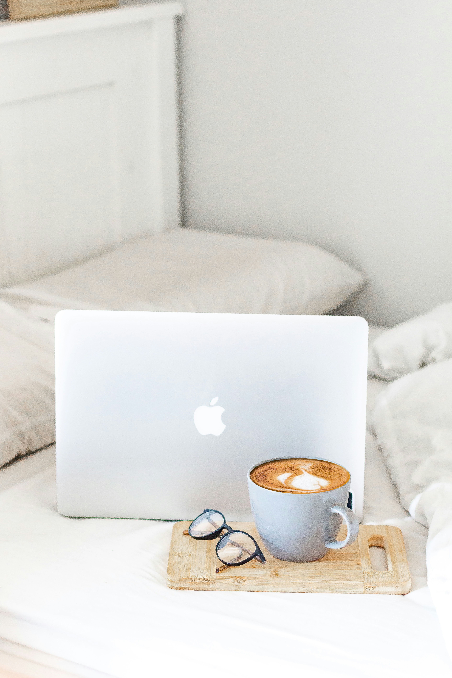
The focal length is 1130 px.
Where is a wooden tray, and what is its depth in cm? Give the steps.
Position in the image: (291, 575)
Edges: (169, 565), (406, 565)
Span in the image = 406 - 169 = 237 px
Physical span ≈ 24.9 cm
Depth = focal length · physical span / span in the image = 1130 · 24.9 / 237 = 118.7 cm
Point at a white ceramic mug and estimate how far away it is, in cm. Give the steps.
Position in the image: (301, 520)
Edges: (252, 510), (358, 531)
Span in the image = √((358 - 252)² + (531 - 510)²) = 108 px
Physical span ≈ 11.1 cm
Depth = focal length · physical span / span in the image = 1130 · 11.1 / 108 = 116.1 cm
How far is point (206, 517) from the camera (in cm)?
124.0
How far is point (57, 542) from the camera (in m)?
1.26
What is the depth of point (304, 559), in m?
1.19
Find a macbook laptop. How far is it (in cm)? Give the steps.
Position in the image: (199, 408)
Edges: (58, 427), (364, 384)
Span in the image = √((364 - 58)² + (427 - 384)²) = 309 px
Physical span ≈ 34.6 cm
Depth = focal length · physical span / span in the image = 1130 · 34.6 / 309 = 126.5 cm
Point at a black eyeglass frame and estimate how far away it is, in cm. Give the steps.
Position in the image: (225, 534)
Edges: (194, 519), (265, 563)
Span in the image = √((265 - 194)² + (563 - 519)²) = 84 px
Physical span ≈ 9.0 cm
Depth = focal length · physical span / span in the image = 1130 · 9.0 / 84 = 121.1 cm
